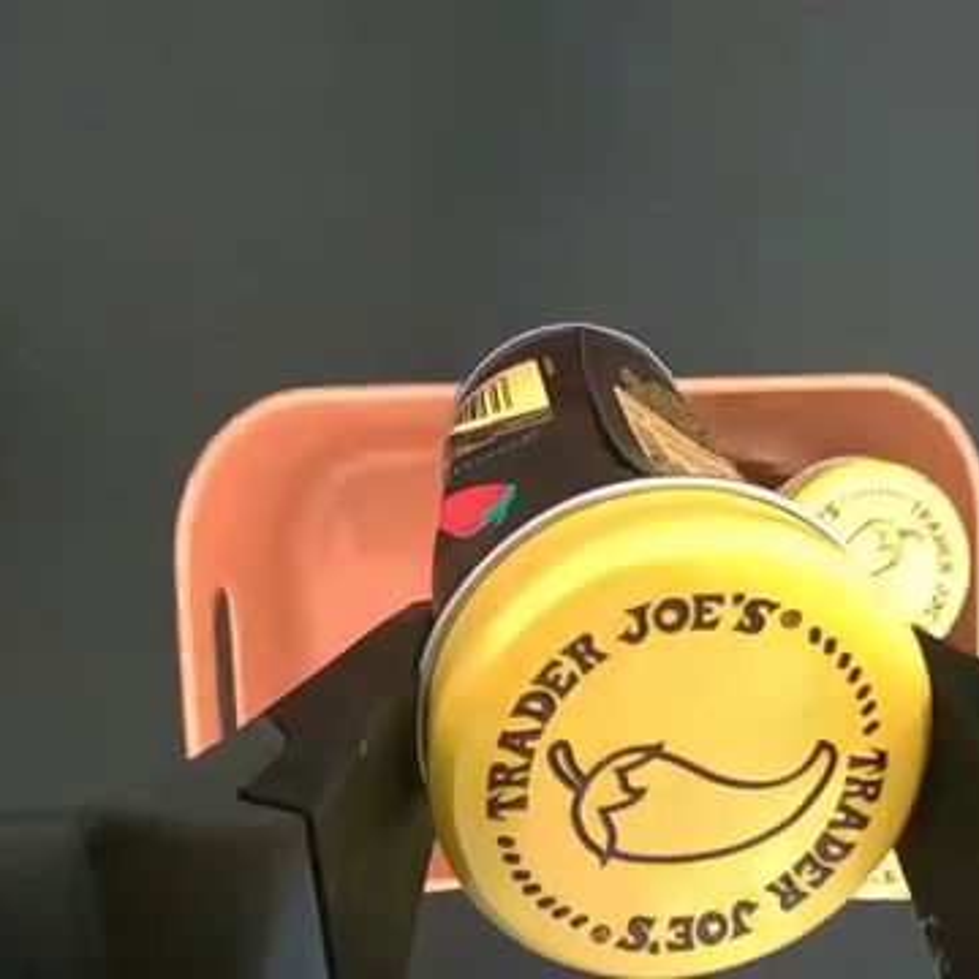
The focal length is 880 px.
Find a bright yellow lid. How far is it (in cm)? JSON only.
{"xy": [678, 681], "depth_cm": 7.6}
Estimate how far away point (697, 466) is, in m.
0.103
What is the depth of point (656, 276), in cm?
29.8
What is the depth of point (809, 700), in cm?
7.8
